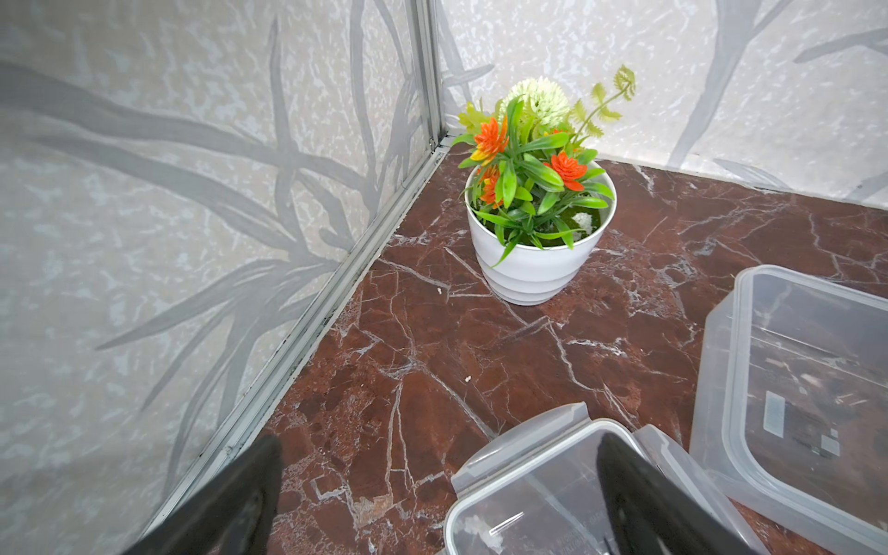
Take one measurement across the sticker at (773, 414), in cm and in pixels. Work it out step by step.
Physical size ≈ 3.3 cm
Endpoints: (773, 434), (775, 393)
Apparent size = sqrt((775 - 773)^2 + (434 - 393)^2) = 41 px
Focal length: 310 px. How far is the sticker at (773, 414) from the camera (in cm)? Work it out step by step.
Depth = focal length * physical size / apparent size = 310 * 3.3 / 41 = 25.0 cm
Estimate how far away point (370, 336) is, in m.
0.345
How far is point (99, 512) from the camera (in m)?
0.272
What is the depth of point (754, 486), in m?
0.193
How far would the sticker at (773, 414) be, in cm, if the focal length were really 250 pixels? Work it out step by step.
Depth = focal length * physical size / apparent size = 250 * 3.3 / 41 = 20.1 cm
